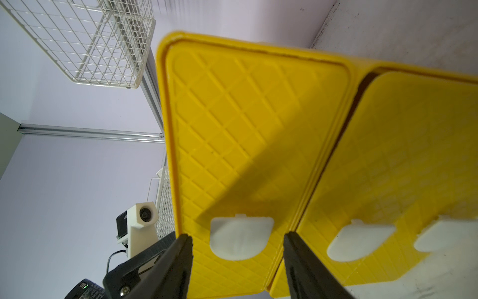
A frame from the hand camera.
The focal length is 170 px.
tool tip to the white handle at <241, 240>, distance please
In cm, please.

~0.3 centimetres

